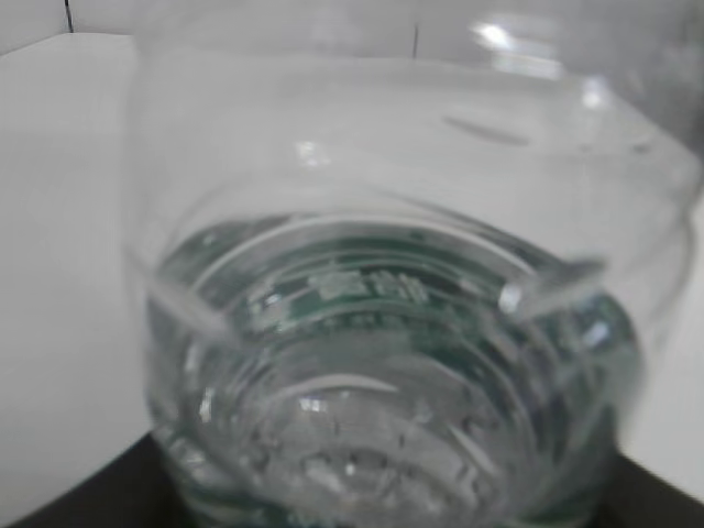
The point at (244,274) sits 228 mm from the camera.
The scene depth at the point at (466,178) is 341 mm.
The point at (184,105) is at a depth of 400 mm.
Of the point at (616,387) and the point at (590,143), the more distant from the viewpoint is the point at (590,143).
The real-world distance between the point at (590,143) and the point at (466,178) is approximately 144 mm.
The scene depth at the point at (452,107) is 467 mm.
